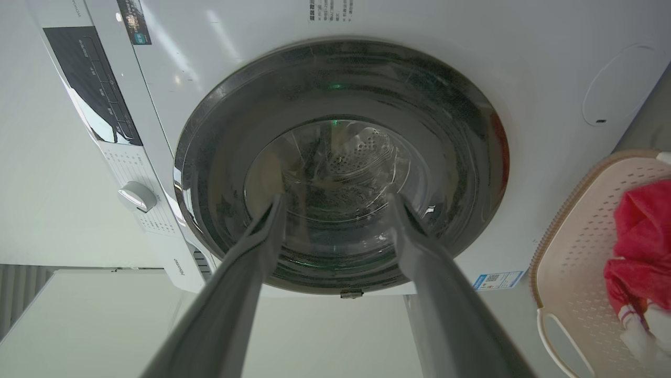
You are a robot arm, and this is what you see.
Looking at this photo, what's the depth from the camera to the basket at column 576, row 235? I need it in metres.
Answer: 0.397 metres.
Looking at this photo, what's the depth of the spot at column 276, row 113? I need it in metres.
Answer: 0.303 metres.
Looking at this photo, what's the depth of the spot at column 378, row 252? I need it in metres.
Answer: 0.518 metres.
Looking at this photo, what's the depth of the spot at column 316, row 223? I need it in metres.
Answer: 0.514 metres.
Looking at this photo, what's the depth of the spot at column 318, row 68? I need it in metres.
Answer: 0.271 metres.
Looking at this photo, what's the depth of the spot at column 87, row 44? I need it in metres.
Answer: 0.305 metres.
